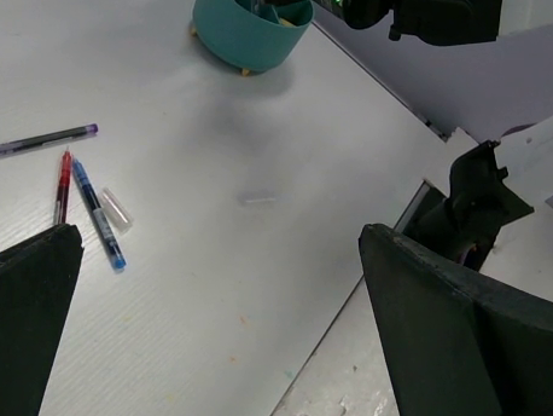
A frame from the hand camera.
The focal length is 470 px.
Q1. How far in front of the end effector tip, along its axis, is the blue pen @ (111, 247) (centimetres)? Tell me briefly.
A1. Roughly 13.3 cm ahead of the tips.

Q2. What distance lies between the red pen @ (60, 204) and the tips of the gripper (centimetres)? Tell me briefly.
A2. 30.4 cm from the fingertips.

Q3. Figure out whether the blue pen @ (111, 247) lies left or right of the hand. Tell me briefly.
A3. From what I can see, left.

